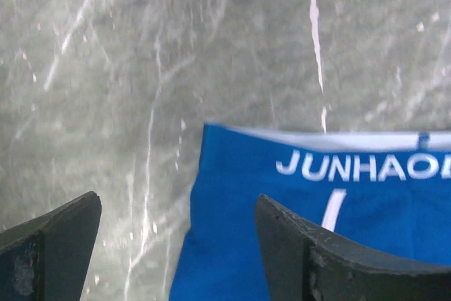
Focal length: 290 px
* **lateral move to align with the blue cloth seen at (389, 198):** 6.1 in right
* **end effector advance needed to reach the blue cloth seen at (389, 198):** 1.4 in
